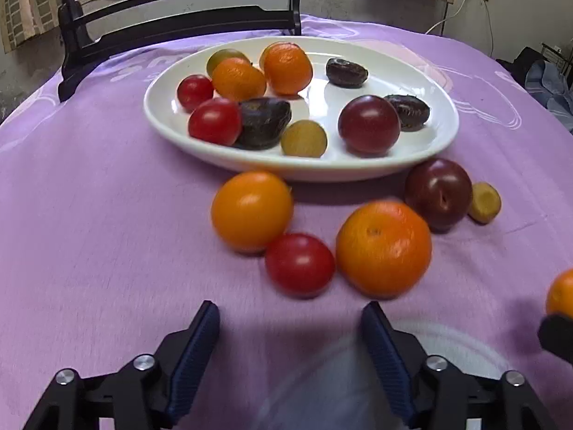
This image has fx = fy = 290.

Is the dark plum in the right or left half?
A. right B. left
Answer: A. right
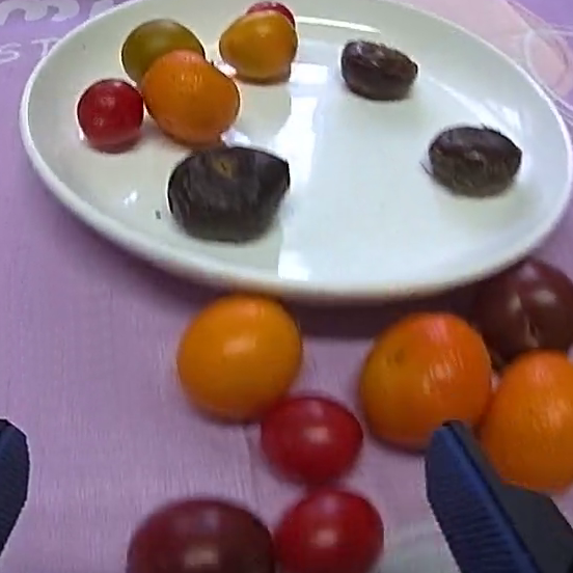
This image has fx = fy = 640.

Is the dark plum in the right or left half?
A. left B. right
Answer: A. left
